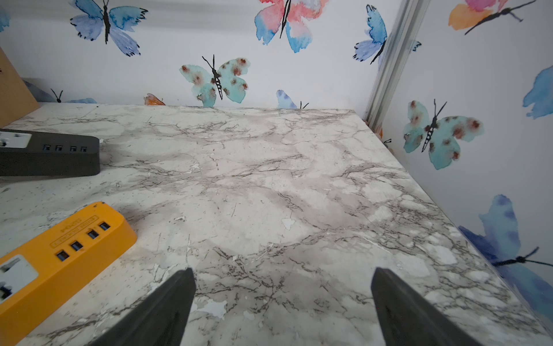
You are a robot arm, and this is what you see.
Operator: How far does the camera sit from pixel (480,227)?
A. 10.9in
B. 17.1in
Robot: A
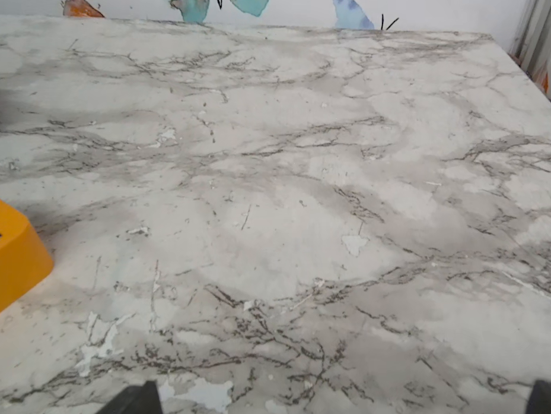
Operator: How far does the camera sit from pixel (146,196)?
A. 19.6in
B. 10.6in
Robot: B
